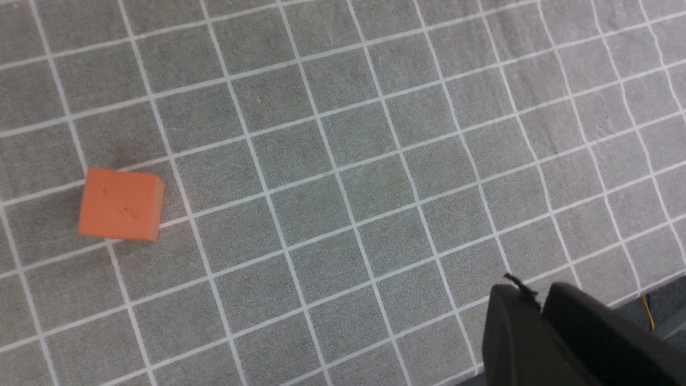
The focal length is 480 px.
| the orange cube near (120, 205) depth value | 0.264 m |
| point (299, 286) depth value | 0.318 m |
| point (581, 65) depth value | 0.396 m |
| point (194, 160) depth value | 0.309 m |
